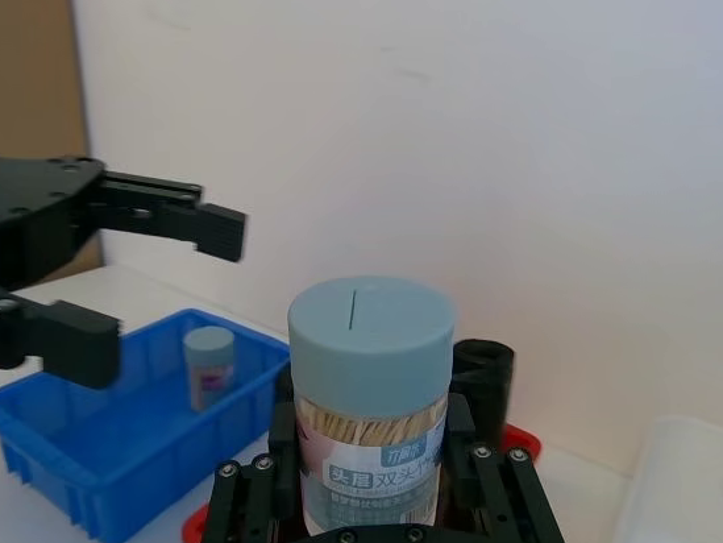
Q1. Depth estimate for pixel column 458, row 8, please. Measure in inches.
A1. 18 in

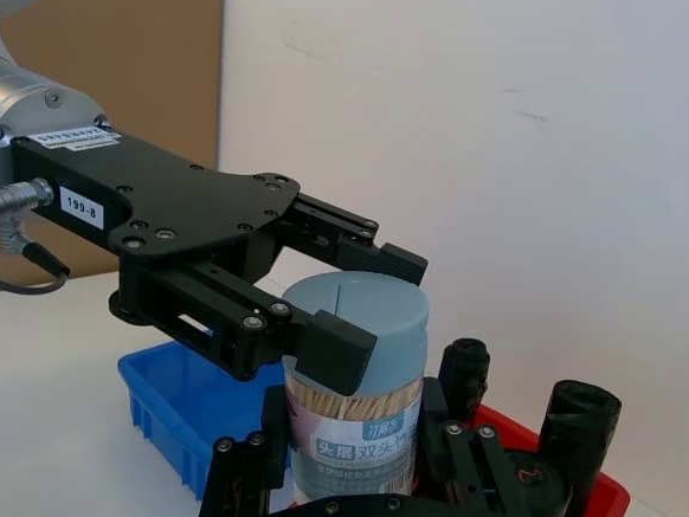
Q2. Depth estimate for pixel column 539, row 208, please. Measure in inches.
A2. 19 in

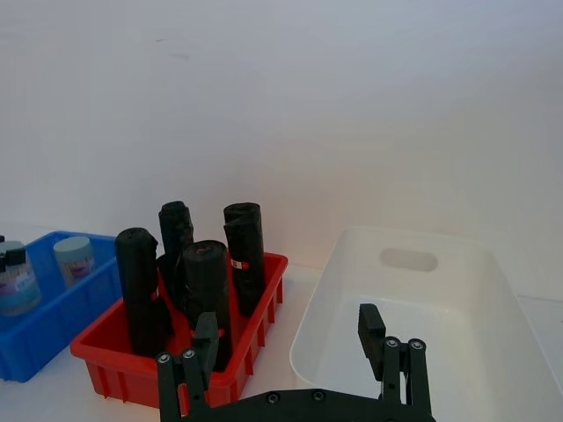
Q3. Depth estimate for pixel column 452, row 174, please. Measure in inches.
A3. 19 in

